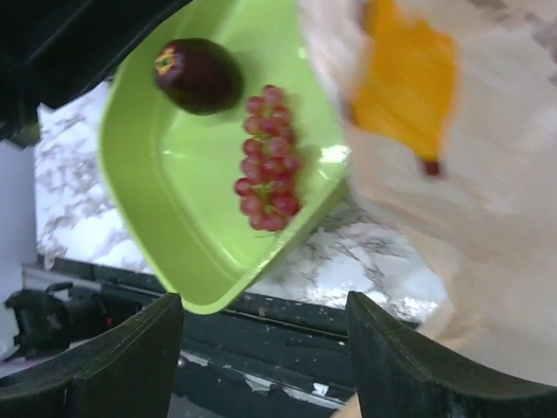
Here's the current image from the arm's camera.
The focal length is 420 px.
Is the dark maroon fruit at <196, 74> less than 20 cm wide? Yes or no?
Yes
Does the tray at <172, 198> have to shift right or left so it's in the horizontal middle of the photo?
Right
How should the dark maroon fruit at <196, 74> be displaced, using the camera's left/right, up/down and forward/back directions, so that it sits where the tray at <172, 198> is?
5.2 cm to the left, 10.5 cm down, 11.3 cm forward
